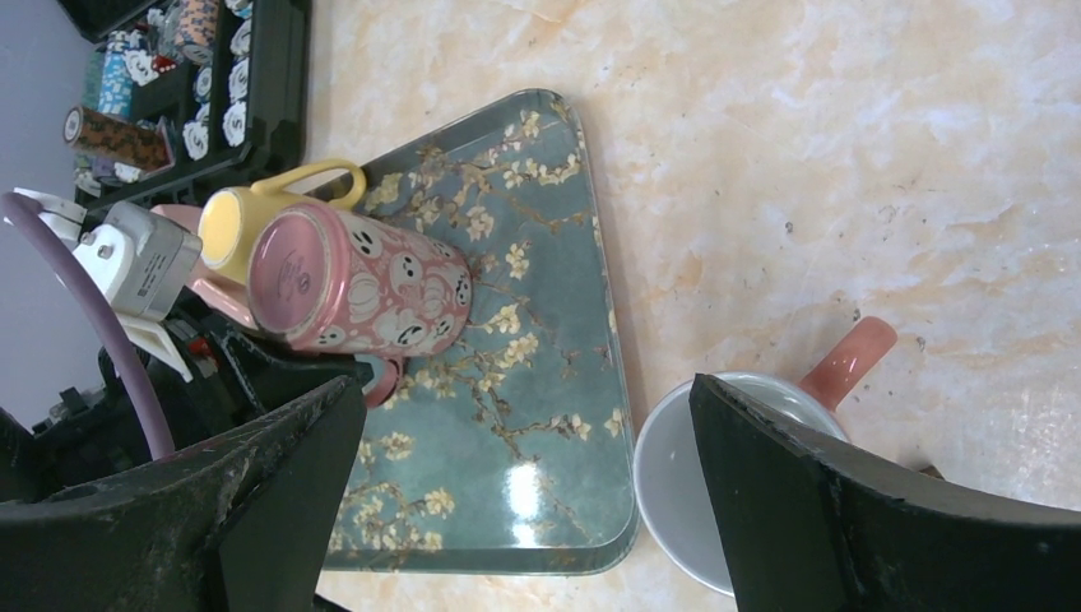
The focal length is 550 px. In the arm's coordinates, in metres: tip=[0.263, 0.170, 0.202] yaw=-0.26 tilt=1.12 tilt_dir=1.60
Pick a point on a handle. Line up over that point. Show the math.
Handle: pixel (861, 349)
Going straight down, the gripper lands at: (701, 395)
Offset right in the picture ≈ 0.080 m
Offset up in the picture ≈ 0.014 m
Picture right, in the arm's axes = (cos(yaw), sin(yaw)) = (cos(-0.26), sin(-0.26)) = (0.966, -0.257)
Picture up, in the arm's axes = (-sin(yaw), cos(yaw)) = (0.257, 0.966)
Move = offset right * picture right + offset up * picture up = 0.080 * (0.966, -0.257) + 0.014 * (0.257, 0.966) = (0.081, -0.007) m
Goal = tip + move = (0.263, 0.170) + (0.081, -0.007) = (0.344, 0.163) m
Distance to move = sqrt(0.081^2 + (-0.007)^2) = 0.081 m
Lined up before moving (within 0.02 m)? 0.081 >= 0.02, so no
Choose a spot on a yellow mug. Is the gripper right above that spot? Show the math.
Yellow mug: pixel (241, 209)
Going straight down, the gripper lands at: (701, 395)
Offset right in the picture ≈ -0.266 m
Offset up in the picture ≈ 0.122 m
Picture right, in the arm's axes = (cos(yaw), sin(yaw)) = (cos(-0.26), sin(-0.26)) = (0.966, -0.257)
Picture up, in the arm's axes = (-sin(yaw), cos(yaw)) = (0.257, 0.966)
Move = offset right * picture right + offset up * picture up = -0.266 * (0.966, -0.257) + 0.122 * (0.257, 0.966) = (-0.226, 0.186) m
Goal = tip + move = (0.263, 0.170) + (-0.226, 0.186) = (0.037, 0.356) m
Distance to move = sqrt((-0.226)^2 + 0.186^2) = 0.293 m
Lined up (within 0.02 m)? 0.293 >= 0.02, so no
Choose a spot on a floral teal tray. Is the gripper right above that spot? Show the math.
Floral teal tray: pixel (490, 491)
Going straight down, the gripper lands at: (701, 395)
Offset right in the picture ≈ -0.143 m
Offset up in the picture ≈ -0.063 m
Picture right, in the arm's axes = (cos(yaw), sin(yaw)) = (cos(-0.26), sin(-0.26)) = (0.966, -0.257)
Picture up, in the arm's axes = (-sin(yaw), cos(yaw)) = (0.257, 0.966)
Move = offset right * picture right + offset up * picture up = -0.143 * (0.966, -0.257) + (-0.063) * (0.257, 0.966) = (-0.154, -0.024) m
Goal = tip + move = (0.263, 0.170) + (-0.154, -0.024) = (0.109, 0.146) m
Distance to move = sqrt((-0.154)^2 + (-0.024)^2) = 0.156 m
Lined up (within 0.02 m)? 0.156 >= 0.02, so no
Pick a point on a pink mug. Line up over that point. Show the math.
Pink mug: pixel (358, 286)
Going straight down, the gripper lands at: (701, 395)
Offset right in the picture ≈ -0.153 m
Offset up in the picture ≈ 0.058 m
Picture right, in the arm's axes = (cos(yaw), sin(yaw)) = (cos(-0.26), sin(-0.26)) = (0.966, -0.257)
Picture up, in the arm's axes = (-sin(yaw), cos(yaw)) = (0.257, 0.966)
Move = offset right * picture right + offset up * picture up = -0.153 * (0.966, -0.257) + 0.058 * (0.257, 0.966) = (-0.133, 0.095) m
Goal = tip + move = (0.263, 0.170) + (-0.133, 0.095) = (0.130, 0.265) m
Distance to move = sqrt((-0.133)^2 + 0.095^2) = 0.163 m
Lined up before moving (within 0.02 m)? 0.163 >= 0.02, so no
